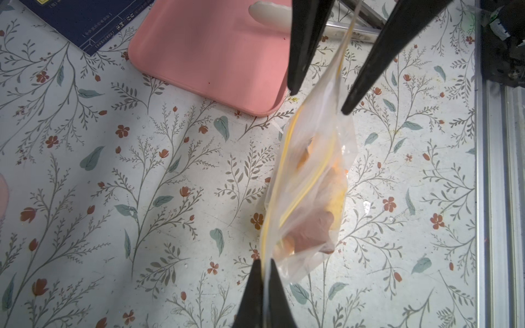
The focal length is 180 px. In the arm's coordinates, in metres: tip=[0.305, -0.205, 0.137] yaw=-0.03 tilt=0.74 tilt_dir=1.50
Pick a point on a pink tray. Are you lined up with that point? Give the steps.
Pink tray: pixel (213, 57)
Where the gripper would land if lowered straight down: (258, 240)
Offset right in the picture ≈ -0.065 m
Offset up in the picture ≈ 0.232 m
Picture right, in the arm's axes = (cos(yaw), sin(yaw)) = (cos(-0.03), sin(-0.03)) = (1.000, -0.030)
Picture up, in the arm's axes = (-sin(yaw), cos(yaw)) = (0.030, 1.000)
Move = offset right × picture right + offset up × picture up = -0.065 × (1.000, -0.030) + 0.232 × (0.030, 1.000) = (-0.058, 0.234) m
Goal = tip + move = (0.305, -0.205) + (-0.058, 0.234) = (0.247, 0.029) m
Length of the move = √((-0.058)² + 0.234²) = 0.241 m
Lined up (within 0.02 m)? 0.241 ≥ 0.02, so no
